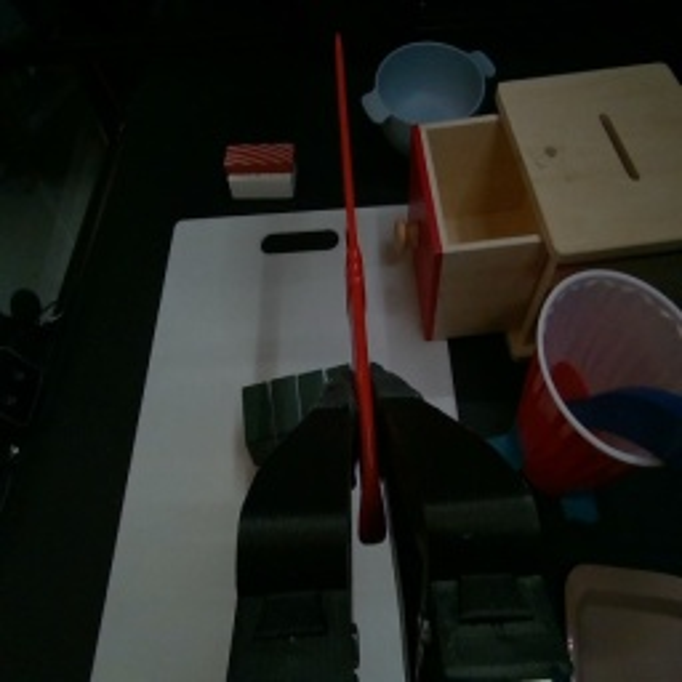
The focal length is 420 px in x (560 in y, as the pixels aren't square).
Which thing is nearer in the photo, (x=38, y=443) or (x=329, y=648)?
(x=329, y=648)

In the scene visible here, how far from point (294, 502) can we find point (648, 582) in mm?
314

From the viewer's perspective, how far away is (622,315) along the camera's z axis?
28.2cm

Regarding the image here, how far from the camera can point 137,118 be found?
56.2 centimetres

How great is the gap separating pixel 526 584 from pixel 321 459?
0.138ft

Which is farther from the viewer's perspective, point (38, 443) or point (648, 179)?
point (38, 443)

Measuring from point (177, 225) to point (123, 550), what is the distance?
0.267 m

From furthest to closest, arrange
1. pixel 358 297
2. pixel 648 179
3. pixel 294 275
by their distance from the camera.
pixel 294 275 → pixel 648 179 → pixel 358 297

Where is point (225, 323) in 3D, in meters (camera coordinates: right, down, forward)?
(-0.116, -0.013, 0.407)

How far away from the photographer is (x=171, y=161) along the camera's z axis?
519 mm

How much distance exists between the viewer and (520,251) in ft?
1.016

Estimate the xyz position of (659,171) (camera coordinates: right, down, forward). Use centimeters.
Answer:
(23.8, -9.6, 31.1)

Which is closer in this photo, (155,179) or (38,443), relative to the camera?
(38,443)

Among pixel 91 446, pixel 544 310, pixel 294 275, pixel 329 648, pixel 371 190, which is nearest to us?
pixel 329 648

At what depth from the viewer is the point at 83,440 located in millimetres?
359

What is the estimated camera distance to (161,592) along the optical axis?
30.3 cm

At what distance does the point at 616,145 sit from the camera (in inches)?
13.10

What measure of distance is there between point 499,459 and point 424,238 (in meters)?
0.287

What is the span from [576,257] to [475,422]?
0.125 m

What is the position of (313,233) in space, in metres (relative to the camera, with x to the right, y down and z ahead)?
(-0.033, -0.088, 0.452)

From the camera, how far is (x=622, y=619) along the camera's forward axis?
11.10 inches

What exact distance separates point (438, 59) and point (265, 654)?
21.50 inches

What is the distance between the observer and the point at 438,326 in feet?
1.204
